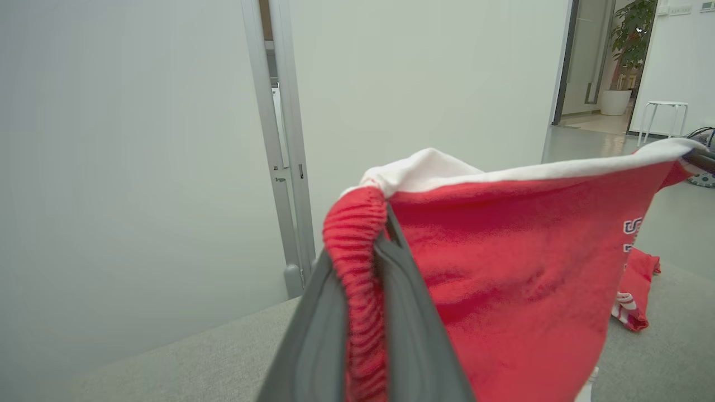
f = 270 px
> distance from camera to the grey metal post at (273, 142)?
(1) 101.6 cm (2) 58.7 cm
(2)
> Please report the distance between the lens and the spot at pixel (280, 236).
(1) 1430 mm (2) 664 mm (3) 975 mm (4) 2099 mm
(2)
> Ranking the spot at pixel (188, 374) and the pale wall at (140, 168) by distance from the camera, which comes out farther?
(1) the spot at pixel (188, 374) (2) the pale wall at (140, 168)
(2)
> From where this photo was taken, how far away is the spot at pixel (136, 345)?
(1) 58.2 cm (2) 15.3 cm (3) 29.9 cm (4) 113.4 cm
(1)
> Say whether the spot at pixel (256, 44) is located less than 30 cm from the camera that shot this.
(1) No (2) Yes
(1)
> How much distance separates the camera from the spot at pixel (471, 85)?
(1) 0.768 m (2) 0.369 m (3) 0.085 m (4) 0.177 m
(1)
